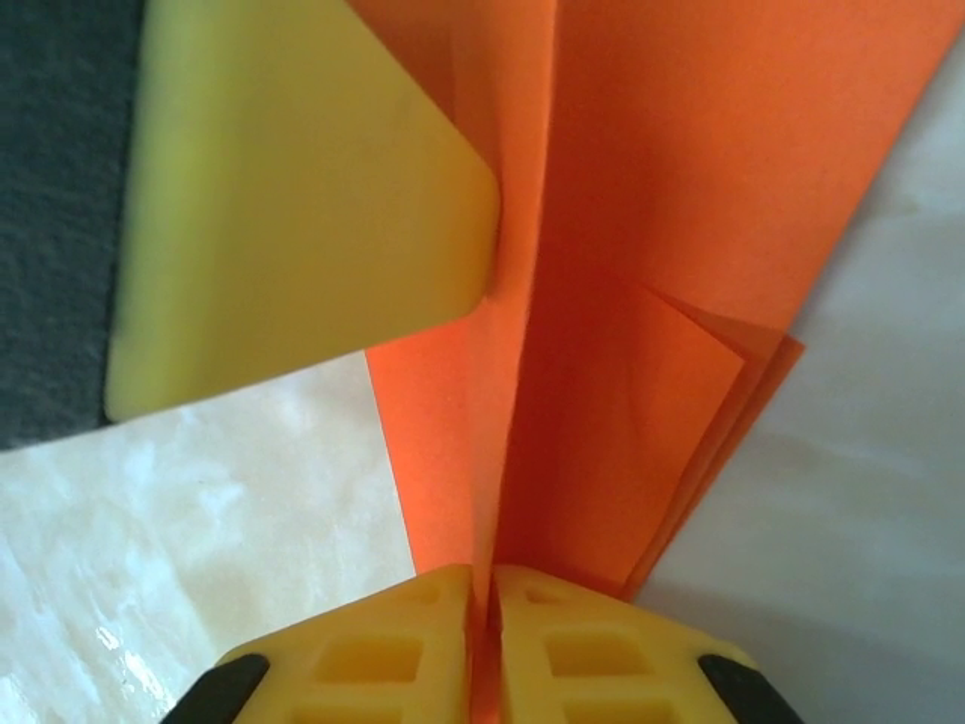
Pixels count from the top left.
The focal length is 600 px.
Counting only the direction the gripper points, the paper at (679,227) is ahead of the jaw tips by 0.006 metres.
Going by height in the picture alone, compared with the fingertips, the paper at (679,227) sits higher.
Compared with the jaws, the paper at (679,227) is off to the right.
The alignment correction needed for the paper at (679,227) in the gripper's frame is 0.024 metres right and 0.056 metres up.
